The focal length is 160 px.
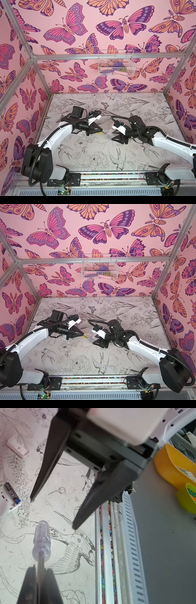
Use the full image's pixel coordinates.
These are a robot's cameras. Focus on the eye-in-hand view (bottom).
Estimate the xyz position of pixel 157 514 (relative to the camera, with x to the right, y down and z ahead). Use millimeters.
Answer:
(174, 21, 625)

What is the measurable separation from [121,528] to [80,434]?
1.107 ft

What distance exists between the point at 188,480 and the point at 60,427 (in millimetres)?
701

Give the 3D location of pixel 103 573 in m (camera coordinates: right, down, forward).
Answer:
(0.005, 0.127, 0.375)

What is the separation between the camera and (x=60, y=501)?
368 millimetres

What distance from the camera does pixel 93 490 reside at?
0.205 metres

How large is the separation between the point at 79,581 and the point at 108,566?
85 millimetres

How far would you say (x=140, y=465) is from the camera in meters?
0.171

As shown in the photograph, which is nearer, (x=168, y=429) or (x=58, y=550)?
(x=58, y=550)

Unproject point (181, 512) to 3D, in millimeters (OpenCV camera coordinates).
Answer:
(284, 14, 751)

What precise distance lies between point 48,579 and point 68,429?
0.399 feet

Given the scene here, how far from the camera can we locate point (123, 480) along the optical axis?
0.169 meters

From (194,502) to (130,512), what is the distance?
292mm

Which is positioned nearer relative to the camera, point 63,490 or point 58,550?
point 58,550

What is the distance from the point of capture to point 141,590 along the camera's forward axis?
427 millimetres

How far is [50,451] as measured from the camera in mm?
151

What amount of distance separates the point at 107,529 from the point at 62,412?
318mm

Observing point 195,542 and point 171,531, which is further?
point 195,542

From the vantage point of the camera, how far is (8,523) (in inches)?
10.34

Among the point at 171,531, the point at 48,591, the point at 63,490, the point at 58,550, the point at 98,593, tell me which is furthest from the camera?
the point at 171,531

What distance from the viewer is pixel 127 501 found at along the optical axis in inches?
21.44

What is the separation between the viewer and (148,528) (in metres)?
0.555

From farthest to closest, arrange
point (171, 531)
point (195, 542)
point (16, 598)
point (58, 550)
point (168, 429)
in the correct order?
1. point (195, 542)
2. point (171, 531)
3. point (168, 429)
4. point (58, 550)
5. point (16, 598)
